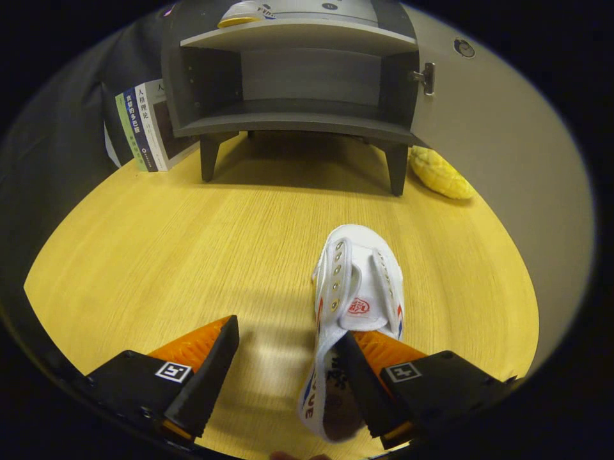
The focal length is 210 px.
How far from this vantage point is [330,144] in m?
0.438

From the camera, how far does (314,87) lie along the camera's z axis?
39.5 cm

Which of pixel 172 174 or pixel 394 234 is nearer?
pixel 394 234

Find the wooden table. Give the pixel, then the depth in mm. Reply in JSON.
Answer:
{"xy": [164, 255], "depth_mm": 219}

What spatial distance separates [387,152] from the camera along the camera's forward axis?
0.276 m

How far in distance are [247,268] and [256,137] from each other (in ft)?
1.374

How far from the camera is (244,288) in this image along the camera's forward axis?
0.195m

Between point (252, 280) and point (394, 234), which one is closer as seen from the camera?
point (252, 280)

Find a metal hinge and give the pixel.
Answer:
(425, 78)

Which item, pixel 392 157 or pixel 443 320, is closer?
pixel 443 320

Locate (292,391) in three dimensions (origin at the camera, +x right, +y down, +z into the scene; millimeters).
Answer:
(-8, 155, 123)

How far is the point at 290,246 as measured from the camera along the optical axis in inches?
9.24

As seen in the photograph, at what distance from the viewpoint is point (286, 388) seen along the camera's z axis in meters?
0.125

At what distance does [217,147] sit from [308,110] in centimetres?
16.2

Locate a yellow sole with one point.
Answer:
(238, 21)

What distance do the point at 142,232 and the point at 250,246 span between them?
0.185m

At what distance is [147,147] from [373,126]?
44.7 cm

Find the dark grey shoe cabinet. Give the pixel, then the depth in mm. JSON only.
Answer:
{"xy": [299, 122], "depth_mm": 227}

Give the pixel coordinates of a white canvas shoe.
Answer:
(359, 281)

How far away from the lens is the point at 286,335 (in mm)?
163

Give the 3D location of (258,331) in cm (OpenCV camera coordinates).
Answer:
(-4.2, 10.5, 16.5)

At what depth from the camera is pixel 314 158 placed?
387 millimetres
